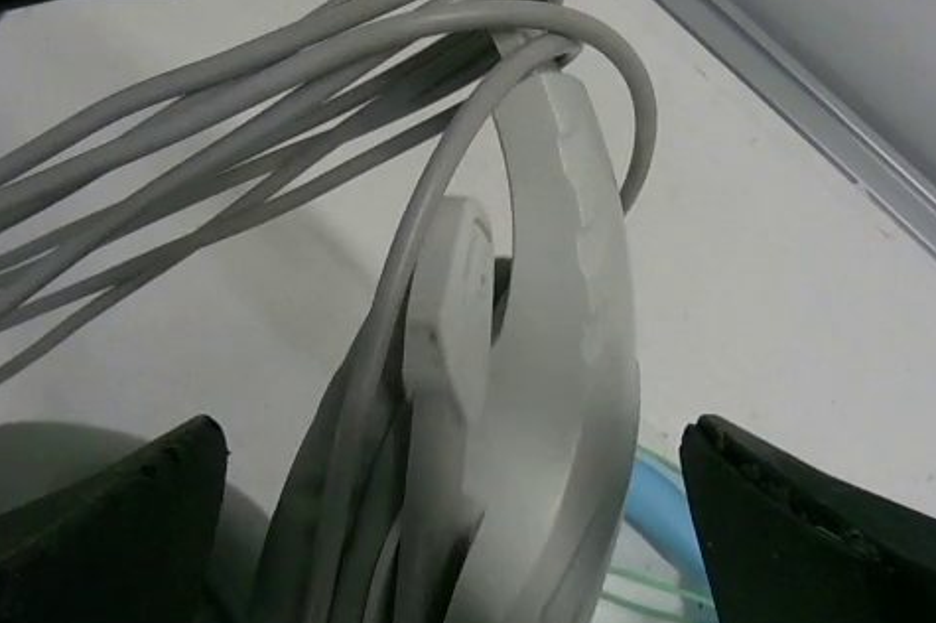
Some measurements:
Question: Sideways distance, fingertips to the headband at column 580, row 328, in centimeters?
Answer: 2.0 cm right

